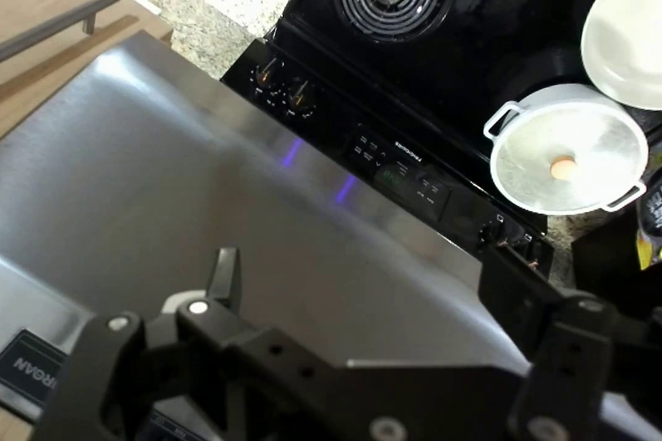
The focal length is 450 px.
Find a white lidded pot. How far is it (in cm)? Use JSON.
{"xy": [568, 149], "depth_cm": 84.5}
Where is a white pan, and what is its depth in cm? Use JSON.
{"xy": [633, 48], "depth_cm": 78.6}
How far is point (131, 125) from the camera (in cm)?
23.0
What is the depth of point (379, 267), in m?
0.241
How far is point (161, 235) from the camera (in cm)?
25.4
